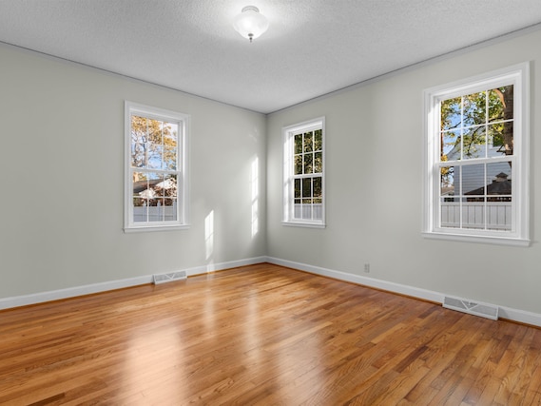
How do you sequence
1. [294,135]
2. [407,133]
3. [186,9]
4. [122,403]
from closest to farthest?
[122,403] < [186,9] < [407,133] < [294,135]

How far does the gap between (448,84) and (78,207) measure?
15.4 ft

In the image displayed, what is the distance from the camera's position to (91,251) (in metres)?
3.91

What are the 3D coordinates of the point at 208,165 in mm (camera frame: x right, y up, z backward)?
(-1043, 624, -5132)

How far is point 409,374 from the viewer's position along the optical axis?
7.06ft

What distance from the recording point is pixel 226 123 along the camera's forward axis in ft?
17.7

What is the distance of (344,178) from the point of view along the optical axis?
4.68 metres

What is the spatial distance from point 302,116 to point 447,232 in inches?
115

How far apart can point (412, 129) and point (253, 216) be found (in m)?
3.07

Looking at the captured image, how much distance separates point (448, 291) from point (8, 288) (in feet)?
16.3

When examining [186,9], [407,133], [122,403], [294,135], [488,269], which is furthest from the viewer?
[294,135]

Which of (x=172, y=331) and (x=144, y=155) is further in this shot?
(x=144, y=155)

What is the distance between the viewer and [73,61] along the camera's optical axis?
12.3 ft

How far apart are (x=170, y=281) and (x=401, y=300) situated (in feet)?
10.4

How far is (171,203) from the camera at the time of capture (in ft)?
15.7

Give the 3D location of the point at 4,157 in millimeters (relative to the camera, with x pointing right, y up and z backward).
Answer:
(-2929, 502, -3308)

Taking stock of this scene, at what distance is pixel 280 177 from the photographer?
18.8ft

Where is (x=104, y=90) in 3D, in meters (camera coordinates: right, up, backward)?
(-2.21, 1.49, -4.02)

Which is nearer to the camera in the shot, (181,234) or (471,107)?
(471,107)

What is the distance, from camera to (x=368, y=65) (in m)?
3.89

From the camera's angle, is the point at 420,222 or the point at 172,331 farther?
the point at 420,222

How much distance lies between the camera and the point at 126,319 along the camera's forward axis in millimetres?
3072

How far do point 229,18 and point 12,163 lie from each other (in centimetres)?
284
